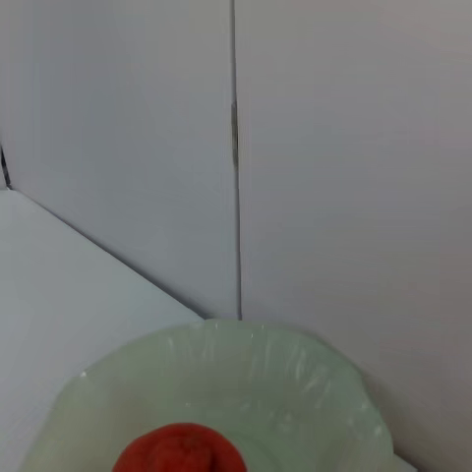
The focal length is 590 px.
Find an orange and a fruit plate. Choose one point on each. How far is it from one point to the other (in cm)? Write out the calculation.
Orange: pixel (182, 451), depth ≈ 34.9 cm
Fruit plate: pixel (247, 384), depth ≈ 44.9 cm
Offset across the image ≈ 2.9 cm
Depth offset = 44.9 − 34.9 = 10.0 cm
Total distance = √(offset across the image² + depth offset²) = √(2.9² + 10.0²) = 10.4 cm
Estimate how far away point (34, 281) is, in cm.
57.8
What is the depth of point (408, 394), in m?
0.42
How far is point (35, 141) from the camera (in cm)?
64.3
